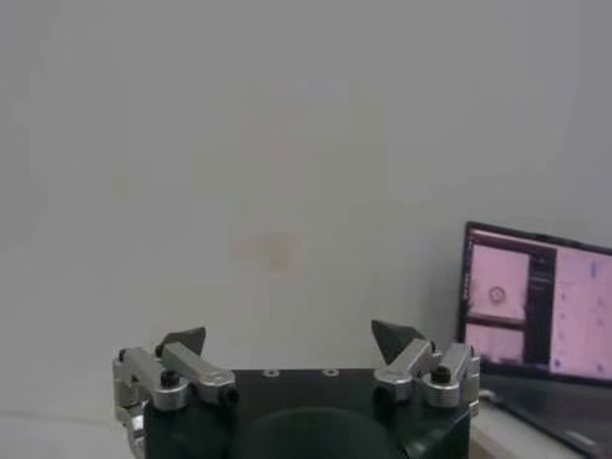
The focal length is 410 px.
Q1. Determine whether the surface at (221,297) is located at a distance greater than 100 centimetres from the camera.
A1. No

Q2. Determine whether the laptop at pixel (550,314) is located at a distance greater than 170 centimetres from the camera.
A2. No

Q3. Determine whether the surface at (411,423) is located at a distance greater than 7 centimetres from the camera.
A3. Yes

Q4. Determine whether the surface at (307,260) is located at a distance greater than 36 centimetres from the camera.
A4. Yes

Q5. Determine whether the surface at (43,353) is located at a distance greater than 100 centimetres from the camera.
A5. No

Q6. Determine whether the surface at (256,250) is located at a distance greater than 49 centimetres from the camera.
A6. Yes

